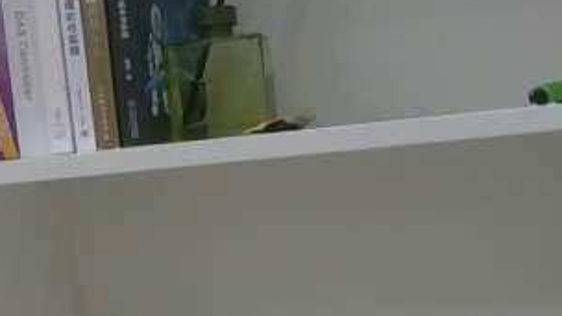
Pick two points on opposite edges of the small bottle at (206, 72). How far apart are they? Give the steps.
True span ≈ 9.1 cm
Edge pixels: (167, 76), (268, 66)
Span in the image = sqrt((268 - 167)^2 + (76 - 66)^2) = 101 px
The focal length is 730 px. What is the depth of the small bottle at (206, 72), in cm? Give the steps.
Depth = focal length * true span / span in the image = 730 * 9.1 / 101 = 65.8 cm
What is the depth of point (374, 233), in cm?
75.4
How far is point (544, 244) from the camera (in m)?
0.728
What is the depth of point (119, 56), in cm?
58.9
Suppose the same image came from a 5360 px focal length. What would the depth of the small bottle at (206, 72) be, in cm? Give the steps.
Depth = focal length * true span / span in the image = 5360 * 9.1 / 101 = 482.9 cm
